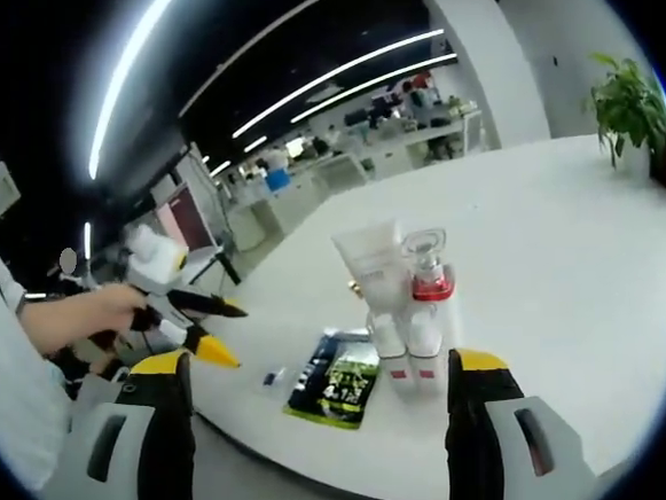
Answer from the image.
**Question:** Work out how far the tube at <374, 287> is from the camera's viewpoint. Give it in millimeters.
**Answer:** Depth: 227 mm.

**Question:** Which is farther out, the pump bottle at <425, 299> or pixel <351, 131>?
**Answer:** Pixel <351, 131> is further.

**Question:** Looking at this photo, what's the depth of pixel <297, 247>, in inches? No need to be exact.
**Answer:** The depth is 33 in.

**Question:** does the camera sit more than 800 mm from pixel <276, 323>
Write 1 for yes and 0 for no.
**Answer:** 0

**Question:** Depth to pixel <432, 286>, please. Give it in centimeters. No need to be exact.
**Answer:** It's 19 cm away.

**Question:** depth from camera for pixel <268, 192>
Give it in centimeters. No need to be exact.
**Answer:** About 318 cm.

